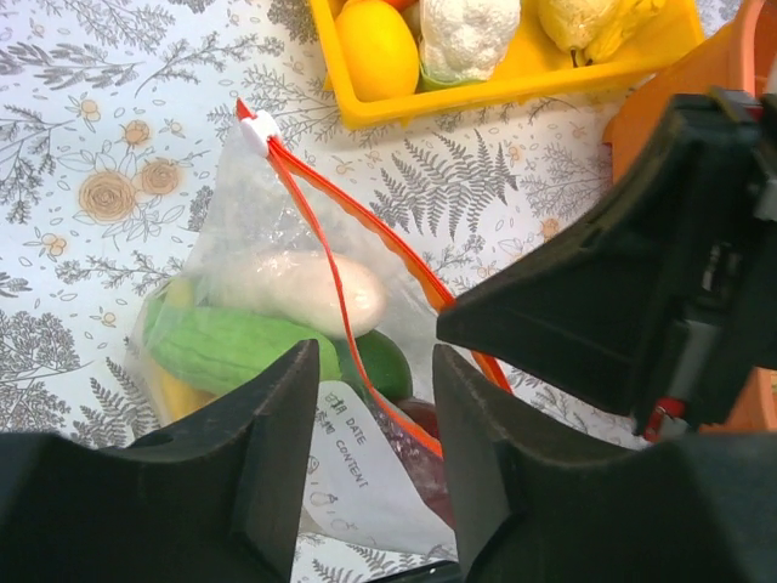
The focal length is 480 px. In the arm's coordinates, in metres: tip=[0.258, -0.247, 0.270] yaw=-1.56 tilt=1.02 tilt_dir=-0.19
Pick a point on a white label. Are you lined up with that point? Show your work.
White label: pixel (362, 498)
Going straight down, the gripper lands at: (322, 352)
Offset right in the image ≈ 0.016 m
Offset up in the image ≈ -0.067 m
Image right, in the arm's axes = (cos(yaw), sin(yaw)) = (cos(-1.56), sin(-1.56)) = (0.011, -1.000)
Image up, in the arm's axes = (-sin(yaw), cos(yaw)) = (1.000, 0.011)
Move = offset right · image right + offset up · image up = 0.016 · (0.011, -1.000) + (-0.067) · (1.000, 0.011) = (-0.067, -0.017) m
Target = tip + move = (0.258, -0.247) + (-0.067, -0.017) = (0.191, -0.264) m
Length of the move = √((-0.067)² + (-0.017)²) = 0.069 m
Lined up (within 0.02 m)? 0.069 ≥ 0.02, so no
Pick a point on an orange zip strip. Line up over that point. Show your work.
Orange zip strip: pixel (441, 298)
Going straight down, the gripper lands at: (322, 352)
Offset right in the image ≈ 0.041 m
Offset up in the image ≈ 0.023 m
Image right, in the arm's axes = (cos(yaw), sin(yaw)) = (cos(-1.56), sin(-1.56)) = (0.011, -1.000)
Image up, in the arm's axes = (-sin(yaw), cos(yaw)) = (1.000, 0.011)
Move = offset right · image right + offset up · image up = 0.041 · (0.011, -1.000) + 0.023 · (1.000, 0.011) = (0.023, -0.041) m
Target = tip + move = (0.258, -0.247) + (0.023, -0.041) = (0.281, -0.288) m
Length of the move = √(0.023² + (-0.041)²) = 0.047 m
Lined up already (within 0.02 m)? 0.047 ≥ 0.02, so no
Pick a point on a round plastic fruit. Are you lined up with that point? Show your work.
Round plastic fruit: pixel (373, 33)
Going straight down, the gripper lands at: (322, 352)
Offset right in the image ≈ 0.052 m
Offset up in the image ≈ 0.241 m
Image right, in the arm's axes = (cos(yaw), sin(yaw)) = (cos(-1.56), sin(-1.56)) = (0.011, -1.000)
Image up, in the arm's axes = (-sin(yaw), cos(yaw)) = (1.000, 0.011)
Move = offset right · image right + offset up · image up = 0.052 · (0.011, -1.000) + 0.241 · (1.000, 0.011) = (0.242, -0.049) m
Target = tip + move = (0.258, -0.247) + (0.242, -0.049) = (0.500, -0.296) m
Length of the move = √(0.242² + (-0.049)²) = 0.247 m
Lined up (within 0.02 m)? 0.247 ≥ 0.02, so no
